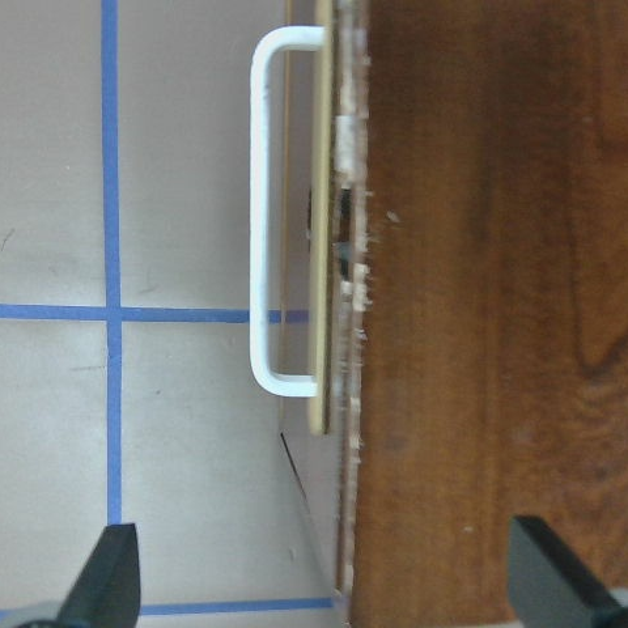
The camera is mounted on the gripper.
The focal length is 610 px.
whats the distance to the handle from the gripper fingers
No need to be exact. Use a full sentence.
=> Measured from the fingertips, the handle is 8 inches away.
